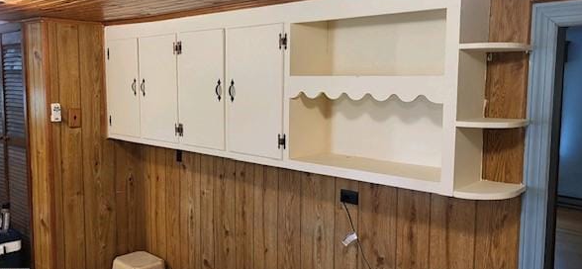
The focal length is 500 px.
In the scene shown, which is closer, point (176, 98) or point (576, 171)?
point (176, 98)

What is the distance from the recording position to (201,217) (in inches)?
136

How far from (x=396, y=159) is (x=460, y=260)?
1.78 ft

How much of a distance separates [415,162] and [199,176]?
5.44 feet

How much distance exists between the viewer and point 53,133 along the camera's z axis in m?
3.46

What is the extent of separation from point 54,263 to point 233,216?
1.36 m

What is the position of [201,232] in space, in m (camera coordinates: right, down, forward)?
(-0.62, 0.69, 3.48)

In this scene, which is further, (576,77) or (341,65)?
(576,77)

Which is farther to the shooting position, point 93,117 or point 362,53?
point 93,117

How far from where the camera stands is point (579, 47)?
585 centimetres

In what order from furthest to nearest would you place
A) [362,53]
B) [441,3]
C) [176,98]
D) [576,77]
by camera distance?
[576,77]
[176,98]
[362,53]
[441,3]

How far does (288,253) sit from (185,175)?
3.41 feet

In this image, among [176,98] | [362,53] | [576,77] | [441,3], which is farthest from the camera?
[576,77]

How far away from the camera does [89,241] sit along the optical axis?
371 centimetres

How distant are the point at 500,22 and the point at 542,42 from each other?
185 mm

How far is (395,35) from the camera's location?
7.65 feet

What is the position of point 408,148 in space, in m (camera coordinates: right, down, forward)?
(0.56, 0.07, 2.35)

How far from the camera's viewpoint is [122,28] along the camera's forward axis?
350 centimetres

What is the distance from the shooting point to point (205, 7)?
9.50 feet

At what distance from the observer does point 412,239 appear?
2383mm

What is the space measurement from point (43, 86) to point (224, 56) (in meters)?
1.43

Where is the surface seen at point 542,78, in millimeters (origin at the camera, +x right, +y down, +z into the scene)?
(992, -220, 1950)

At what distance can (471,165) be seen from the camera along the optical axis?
6.75ft
